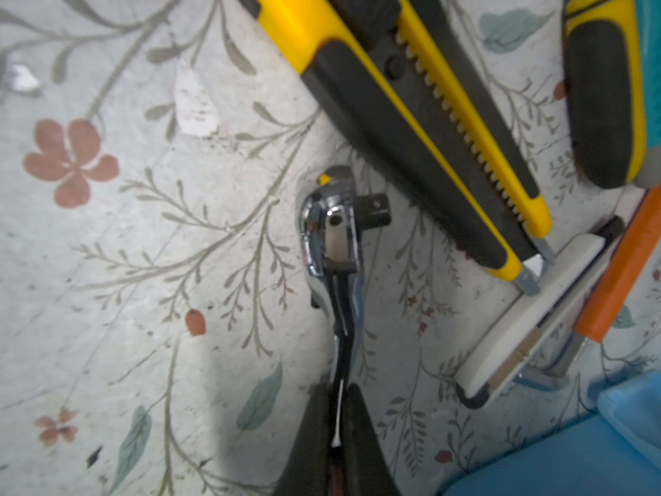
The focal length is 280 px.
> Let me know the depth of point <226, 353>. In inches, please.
roughly 3.5 inches
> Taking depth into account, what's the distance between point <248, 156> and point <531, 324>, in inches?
roughly 4.9 inches
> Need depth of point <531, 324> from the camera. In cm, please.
roughly 11.4 centimeters
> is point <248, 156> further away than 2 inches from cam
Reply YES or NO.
YES
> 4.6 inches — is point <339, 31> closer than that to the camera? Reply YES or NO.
YES
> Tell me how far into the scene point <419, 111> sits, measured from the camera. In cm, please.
roughly 7.5 centimeters
